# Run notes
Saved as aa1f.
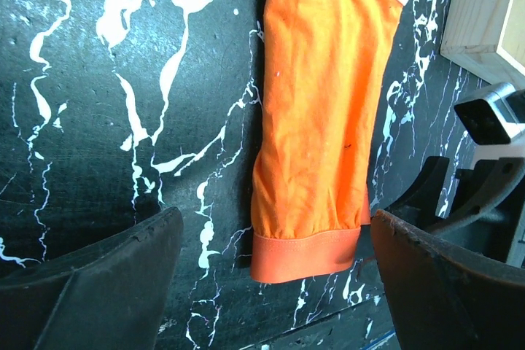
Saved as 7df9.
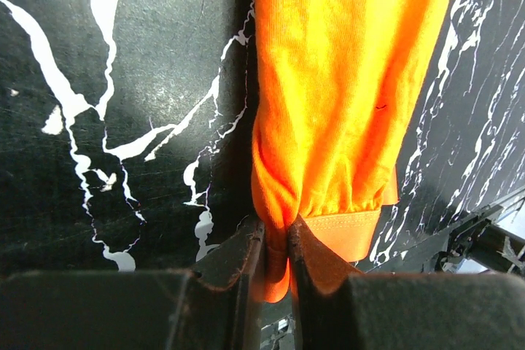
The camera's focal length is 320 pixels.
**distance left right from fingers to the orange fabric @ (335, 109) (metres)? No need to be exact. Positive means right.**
+0.02

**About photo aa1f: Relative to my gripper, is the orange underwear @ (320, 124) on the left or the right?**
right

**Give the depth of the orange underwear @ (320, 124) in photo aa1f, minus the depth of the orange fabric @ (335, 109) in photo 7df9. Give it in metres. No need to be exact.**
0.06

